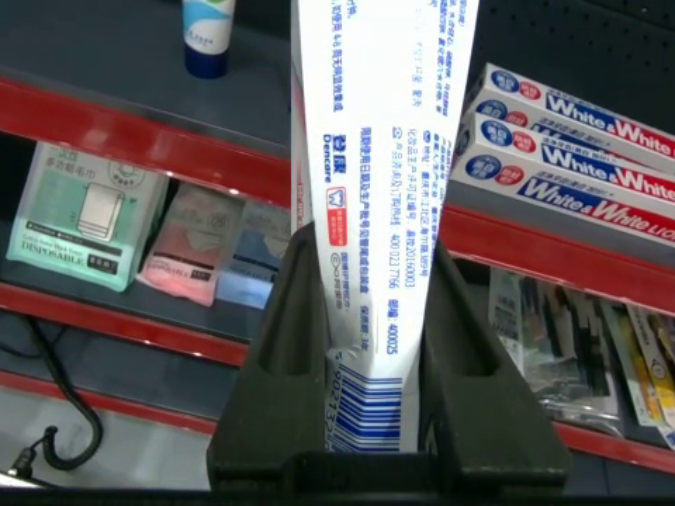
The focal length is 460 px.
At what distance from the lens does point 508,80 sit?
0.399 meters

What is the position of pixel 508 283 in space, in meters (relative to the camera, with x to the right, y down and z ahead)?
(0.268, 0.049, 0.751)

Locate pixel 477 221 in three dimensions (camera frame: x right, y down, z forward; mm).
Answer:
(107, -24, 365)

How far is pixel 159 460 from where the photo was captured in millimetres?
1005

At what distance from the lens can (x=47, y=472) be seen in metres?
0.903

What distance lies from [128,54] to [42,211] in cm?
39.5

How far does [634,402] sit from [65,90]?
91.0 cm

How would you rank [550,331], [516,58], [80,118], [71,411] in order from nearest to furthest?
[80,118] → [516,58] → [550,331] → [71,411]

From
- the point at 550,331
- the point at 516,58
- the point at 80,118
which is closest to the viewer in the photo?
the point at 80,118

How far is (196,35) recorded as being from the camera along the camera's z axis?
0.340 meters

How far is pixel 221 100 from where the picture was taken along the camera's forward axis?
1.177 ft

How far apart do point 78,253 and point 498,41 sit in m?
0.623

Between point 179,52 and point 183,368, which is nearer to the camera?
point 179,52

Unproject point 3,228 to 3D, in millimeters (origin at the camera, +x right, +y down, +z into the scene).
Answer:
(-514, -38, 685)

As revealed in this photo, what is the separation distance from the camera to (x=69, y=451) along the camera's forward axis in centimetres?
94.0

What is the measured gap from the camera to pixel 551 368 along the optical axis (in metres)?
0.724

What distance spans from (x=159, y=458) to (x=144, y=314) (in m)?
0.503

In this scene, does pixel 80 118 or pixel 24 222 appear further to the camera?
pixel 24 222

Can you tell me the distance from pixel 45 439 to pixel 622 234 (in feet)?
3.498

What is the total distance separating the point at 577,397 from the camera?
29.34 inches

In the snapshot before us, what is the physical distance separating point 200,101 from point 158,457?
3.014 ft

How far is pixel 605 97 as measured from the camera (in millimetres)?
564

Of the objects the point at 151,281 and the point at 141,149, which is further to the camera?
the point at 151,281
